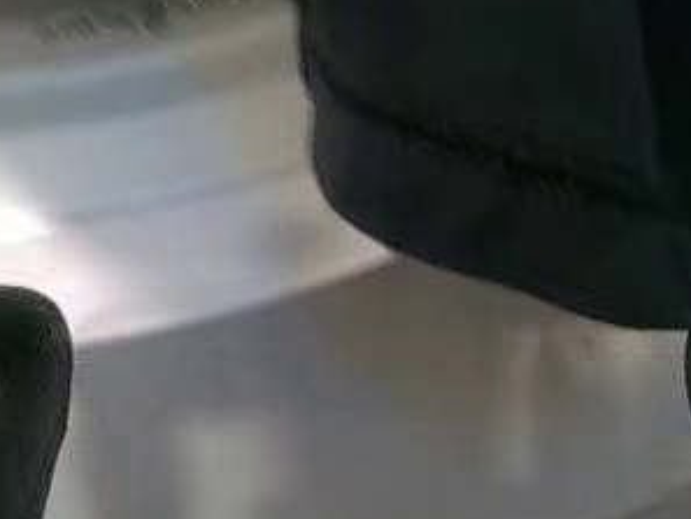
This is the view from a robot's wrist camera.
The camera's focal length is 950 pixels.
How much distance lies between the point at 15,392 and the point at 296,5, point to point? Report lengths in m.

0.109 meters

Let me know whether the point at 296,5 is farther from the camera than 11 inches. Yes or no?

No

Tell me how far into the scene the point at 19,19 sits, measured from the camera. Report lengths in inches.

6.5 inches

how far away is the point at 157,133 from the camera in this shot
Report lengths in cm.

17.6 centimeters

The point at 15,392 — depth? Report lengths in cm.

7.9 centimeters

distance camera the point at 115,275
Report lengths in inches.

6.9 inches

